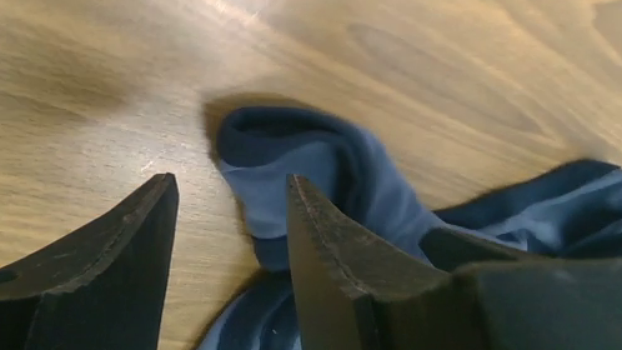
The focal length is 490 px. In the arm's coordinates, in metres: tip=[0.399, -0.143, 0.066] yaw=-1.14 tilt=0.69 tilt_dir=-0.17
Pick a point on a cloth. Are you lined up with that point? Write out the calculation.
Cloth: pixel (583, 210)
Where the gripper would land if lowered straight down: (184, 138)
Offset right in the image ≈ 0.246 m
Offset up in the image ≈ -0.082 m
Image right, in the arm's axes = (cos(yaw), sin(yaw)) = (cos(-1.14), sin(-1.14)) = (0.418, -0.909)
Image up, in the arm's axes = (-sin(yaw), cos(yaw)) = (0.909, 0.418)
Move = offset right * image right + offset up * image up = 0.246 * (0.418, -0.909) + (-0.082) * (0.909, 0.418) = (0.028, -0.258) m
New position = tip + move = (0.399, -0.143) + (0.028, -0.258) = (0.427, -0.401) m
Length of the move = sqrt(0.028^2 + (-0.258)^2) = 0.260 m
Lined up (within 0.02 m)? 0.260 >= 0.02, so no
